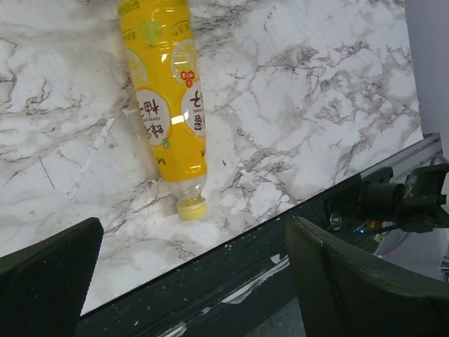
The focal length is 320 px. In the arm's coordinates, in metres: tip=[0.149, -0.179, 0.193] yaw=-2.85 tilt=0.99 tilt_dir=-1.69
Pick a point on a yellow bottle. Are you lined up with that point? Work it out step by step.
Yellow bottle: pixel (155, 27)
Going straight down, the gripper lands at: (95, 201)
Gap right in the picture ≈ 0.036 m
Gap up in the picture ≈ 0.150 m
Picture right, in the arm's axes = (cos(yaw), sin(yaw)) = (cos(-2.85), sin(-2.85)) = (-0.958, -0.287)
Picture up, in the arm's axes = (-sin(yaw), cos(yaw)) = (0.287, -0.958)
Move = gap right * picture right + gap up * picture up = 0.036 * (-0.958, -0.287) + 0.150 * (0.287, -0.958) = (0.009, -0.154) m
Target = tip + move = (0.149, -0.179) + (0.009, -0.154) = (0.158, -0.333) m
Length of the move = sqrt(0.009^2 + (-0.154)^2) = 0.154 m
Lined up (within 0.02 m)? 0.154 >= 0.02, so no
